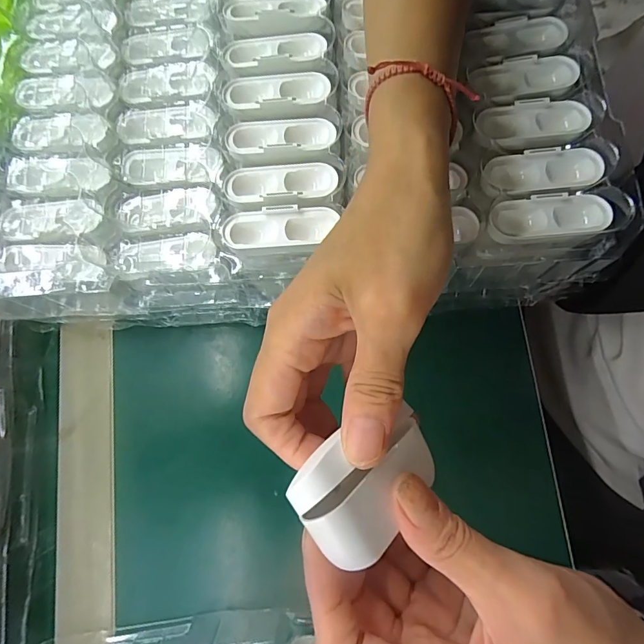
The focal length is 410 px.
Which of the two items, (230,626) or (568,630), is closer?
(568,630)

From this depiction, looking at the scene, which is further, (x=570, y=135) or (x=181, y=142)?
(x=181, y=142)

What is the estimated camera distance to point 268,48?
269 mm

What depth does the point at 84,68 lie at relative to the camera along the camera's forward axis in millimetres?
285

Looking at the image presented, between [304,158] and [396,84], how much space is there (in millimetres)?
87

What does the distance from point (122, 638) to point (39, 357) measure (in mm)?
204

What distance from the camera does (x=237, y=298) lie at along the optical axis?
239mm

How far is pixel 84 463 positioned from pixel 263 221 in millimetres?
218

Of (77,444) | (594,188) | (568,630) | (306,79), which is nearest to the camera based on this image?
(568,630)

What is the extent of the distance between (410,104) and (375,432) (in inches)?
5.16

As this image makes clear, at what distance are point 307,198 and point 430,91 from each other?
88mm

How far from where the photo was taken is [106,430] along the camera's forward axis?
0.986 ft

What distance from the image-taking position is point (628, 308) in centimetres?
25.2

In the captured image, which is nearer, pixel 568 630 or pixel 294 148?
pixel 568 630

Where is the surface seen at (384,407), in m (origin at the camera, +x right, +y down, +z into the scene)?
(0.023, 0.031, 0.148)

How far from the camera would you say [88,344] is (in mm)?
309

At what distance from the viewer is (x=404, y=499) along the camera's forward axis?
0.478 feet

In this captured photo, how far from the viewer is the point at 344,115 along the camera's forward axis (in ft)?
0.868

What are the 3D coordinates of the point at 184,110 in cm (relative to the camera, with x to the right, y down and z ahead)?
(-9.1, -14.1, 27.4)

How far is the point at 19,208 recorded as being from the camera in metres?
0.264

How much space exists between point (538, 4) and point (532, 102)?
0.083 metres

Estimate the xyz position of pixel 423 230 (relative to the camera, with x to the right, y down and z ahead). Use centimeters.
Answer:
(3.6, -3.3, 14.7)

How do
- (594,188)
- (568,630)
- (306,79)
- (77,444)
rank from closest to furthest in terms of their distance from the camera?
(568,630), (594,188), (306,79), (77,444)
